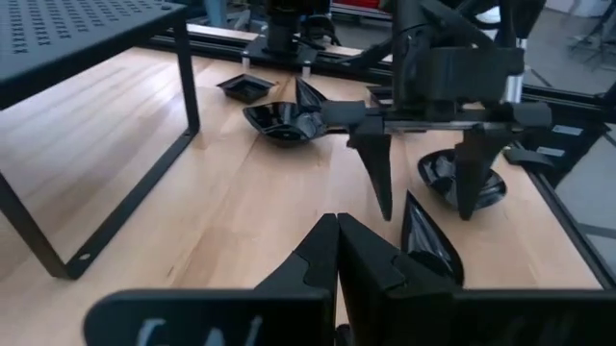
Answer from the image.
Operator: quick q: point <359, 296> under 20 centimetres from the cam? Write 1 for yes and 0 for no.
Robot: 1
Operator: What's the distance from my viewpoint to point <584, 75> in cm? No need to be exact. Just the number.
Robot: 310
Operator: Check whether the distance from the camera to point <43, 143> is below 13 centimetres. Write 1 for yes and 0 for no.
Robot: 0
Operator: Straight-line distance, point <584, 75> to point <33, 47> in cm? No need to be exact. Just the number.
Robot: 424
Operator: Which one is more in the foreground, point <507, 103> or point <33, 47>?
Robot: point <33, 47>
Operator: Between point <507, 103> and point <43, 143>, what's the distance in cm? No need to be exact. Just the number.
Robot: 45
